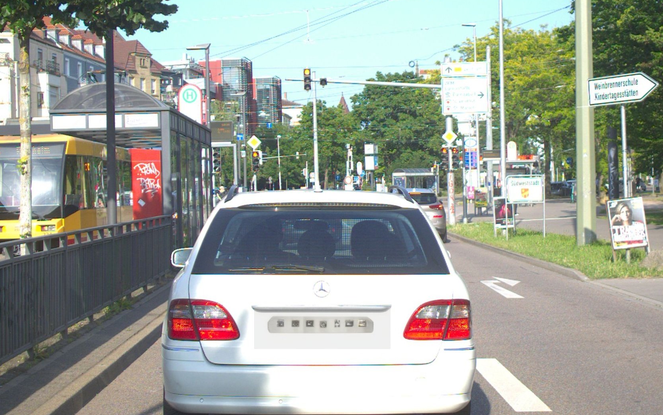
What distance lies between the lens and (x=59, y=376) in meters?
9.91

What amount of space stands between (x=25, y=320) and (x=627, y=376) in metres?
4.74

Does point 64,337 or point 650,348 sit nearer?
point 64,337

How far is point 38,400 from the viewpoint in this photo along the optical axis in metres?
8.84

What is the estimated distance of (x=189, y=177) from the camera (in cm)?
2232

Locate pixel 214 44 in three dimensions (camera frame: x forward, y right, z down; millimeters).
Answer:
(30921, -2656, -3664)

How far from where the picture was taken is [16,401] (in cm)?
891

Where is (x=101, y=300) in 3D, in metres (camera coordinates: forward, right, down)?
(13.67, -2.30, 0.93)

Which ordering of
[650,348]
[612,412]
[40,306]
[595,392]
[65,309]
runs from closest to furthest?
[612,412], [595,392], [40,306], [65,309], [650,348]

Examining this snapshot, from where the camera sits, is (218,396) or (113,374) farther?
(113,374)

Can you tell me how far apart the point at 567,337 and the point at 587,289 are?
22.7ft

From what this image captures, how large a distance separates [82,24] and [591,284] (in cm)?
1152

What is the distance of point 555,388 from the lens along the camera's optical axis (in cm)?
1029

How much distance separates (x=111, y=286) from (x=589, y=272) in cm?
1149

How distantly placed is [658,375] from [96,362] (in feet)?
14.7

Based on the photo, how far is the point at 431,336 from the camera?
7.38 m

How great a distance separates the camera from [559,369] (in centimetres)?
1131

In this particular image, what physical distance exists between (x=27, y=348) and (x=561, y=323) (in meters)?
6.97

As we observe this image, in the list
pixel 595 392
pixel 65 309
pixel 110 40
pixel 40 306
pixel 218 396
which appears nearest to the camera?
pixel 218 396

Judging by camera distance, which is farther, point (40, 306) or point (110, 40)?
point (110, 40)

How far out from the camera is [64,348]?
11.4 meters

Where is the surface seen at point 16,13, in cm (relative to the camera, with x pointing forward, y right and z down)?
(1252, -289, -177)

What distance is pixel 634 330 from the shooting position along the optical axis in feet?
47.6
